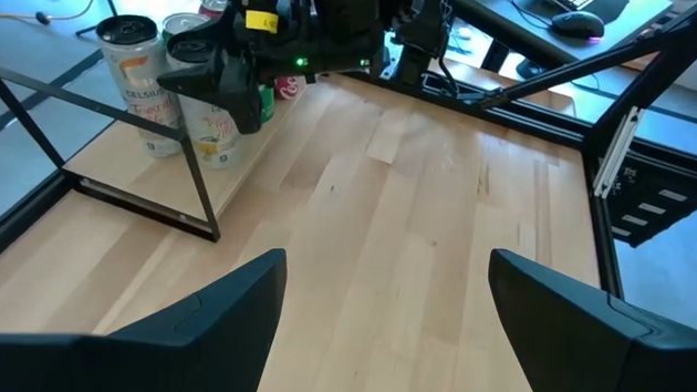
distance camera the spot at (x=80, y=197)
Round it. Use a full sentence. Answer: The range from the camera to the spot at (x=80, y=197) is 46 cm.
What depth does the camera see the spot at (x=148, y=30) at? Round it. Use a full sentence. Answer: Measured from the camera, the spot at (x=148, y=30) is 36 cm away.
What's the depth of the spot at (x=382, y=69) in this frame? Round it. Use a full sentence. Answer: The camera is separated from the spot at (x=382, y=69) by 38 cm.
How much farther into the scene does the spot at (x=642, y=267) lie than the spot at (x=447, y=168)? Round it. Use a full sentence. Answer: Behind the spot at (x=447, y=168), at a greater camera distance, sits the spot at (x=642, y=267), by 94 cm.
